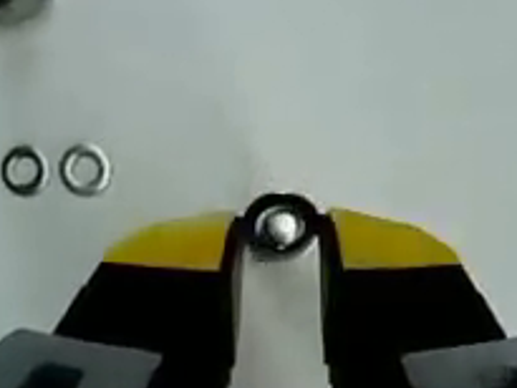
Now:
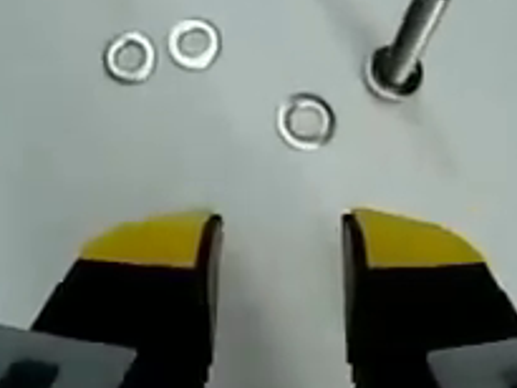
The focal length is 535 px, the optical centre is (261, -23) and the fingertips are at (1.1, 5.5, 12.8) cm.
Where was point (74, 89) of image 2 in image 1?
out of view
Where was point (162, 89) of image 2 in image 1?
[49, 207]
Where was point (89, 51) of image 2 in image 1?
out of view
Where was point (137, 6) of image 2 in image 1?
[34, 121]
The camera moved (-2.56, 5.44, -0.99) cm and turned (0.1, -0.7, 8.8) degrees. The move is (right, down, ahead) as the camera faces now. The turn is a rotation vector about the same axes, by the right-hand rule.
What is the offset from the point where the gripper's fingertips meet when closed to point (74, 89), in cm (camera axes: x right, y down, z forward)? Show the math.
Match in image 1: out of view, so can't triangulate
Depth by eye ~ 17.7 cm
Right of the camera ~ -6.6 cm
Down from the camera ~ 3.9 cm
From the fingertips = (right, down, depth) - fingertips = (-6.6, 3.9, 17.7) - (1.1, 5.5, 12.8) = (-7.7, -1.6, 4.9) cm
Would closing now pinch that exact spot? no
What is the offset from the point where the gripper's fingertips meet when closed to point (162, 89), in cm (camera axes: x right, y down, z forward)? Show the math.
Match in image 1: (49, 207)
Lens distortion: too large to triangulate
Depth by eye ~ 17.7 cm
Right of the camera ~ -3.4 cm
Down from the camera ~ 3.8 cm
From the fingertips = (right, down, depth) - fingertips = (-3.4, 3.8, 17.7) - (1.1, 5.5, 12.8) = (-4.5, -1.7, 4.9) cm
Would closing now pinch that exact spot? no
